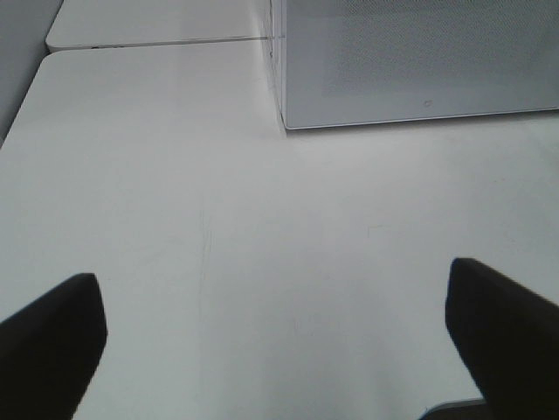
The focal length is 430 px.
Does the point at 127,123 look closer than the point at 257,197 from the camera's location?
No

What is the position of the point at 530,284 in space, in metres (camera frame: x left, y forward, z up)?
(-0.234, 0.403, -0.087)

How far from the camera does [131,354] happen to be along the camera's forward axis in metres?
0.37

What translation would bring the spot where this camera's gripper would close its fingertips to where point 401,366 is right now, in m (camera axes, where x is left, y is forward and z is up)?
(-0.101, 0.236, -0.112)

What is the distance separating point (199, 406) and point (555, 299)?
0.32 metres

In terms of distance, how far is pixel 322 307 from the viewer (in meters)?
0.39

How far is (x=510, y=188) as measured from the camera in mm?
482

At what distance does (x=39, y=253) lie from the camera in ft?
1.43

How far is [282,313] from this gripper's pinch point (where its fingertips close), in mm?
279

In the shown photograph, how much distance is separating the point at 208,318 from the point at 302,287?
90 mm

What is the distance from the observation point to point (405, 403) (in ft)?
1.10

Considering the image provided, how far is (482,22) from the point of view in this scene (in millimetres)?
453

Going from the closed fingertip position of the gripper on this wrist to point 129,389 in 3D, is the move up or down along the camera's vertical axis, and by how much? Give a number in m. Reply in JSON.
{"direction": "down", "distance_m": 0.127}

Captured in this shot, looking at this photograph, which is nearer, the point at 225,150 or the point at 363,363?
the point at 363,363

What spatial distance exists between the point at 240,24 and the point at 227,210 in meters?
0.41

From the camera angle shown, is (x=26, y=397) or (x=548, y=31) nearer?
(x=26, y=397)

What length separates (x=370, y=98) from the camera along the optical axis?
51.1 cm

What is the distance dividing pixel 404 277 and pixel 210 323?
18.6 cm

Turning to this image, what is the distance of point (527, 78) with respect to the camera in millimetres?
513

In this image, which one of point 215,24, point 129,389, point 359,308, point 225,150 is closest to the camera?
point 129,389

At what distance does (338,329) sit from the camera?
0.38m

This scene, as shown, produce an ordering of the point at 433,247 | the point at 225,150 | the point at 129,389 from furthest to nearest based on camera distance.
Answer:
1. the point at 225,150
2. the point at 433,247
3. the point at 129,389

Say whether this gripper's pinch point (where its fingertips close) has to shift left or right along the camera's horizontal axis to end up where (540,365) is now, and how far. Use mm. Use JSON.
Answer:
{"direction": "right", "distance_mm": 51}

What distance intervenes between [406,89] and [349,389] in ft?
1.10

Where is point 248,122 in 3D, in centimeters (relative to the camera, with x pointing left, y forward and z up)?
(3.9, 56.9, 9.1)

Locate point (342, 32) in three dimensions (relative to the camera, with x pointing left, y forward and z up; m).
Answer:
(-0.067, 0.444, 0.162)

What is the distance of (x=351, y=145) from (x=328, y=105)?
59mm
